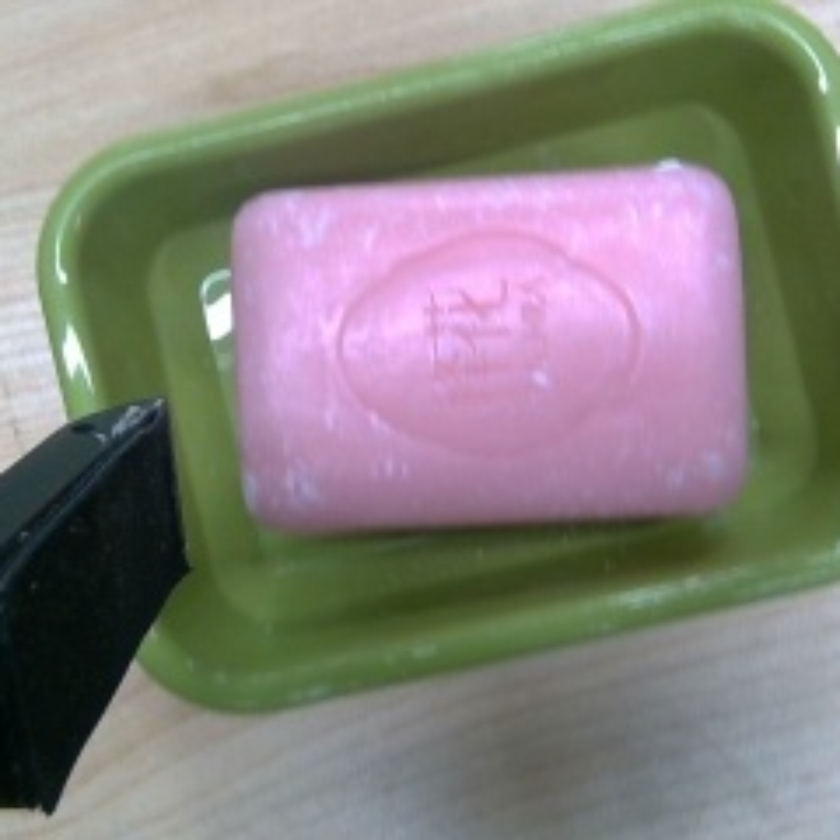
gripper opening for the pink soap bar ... 2.0 inches.
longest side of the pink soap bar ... 3.0 inches.
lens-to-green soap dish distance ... 4.8 inches.
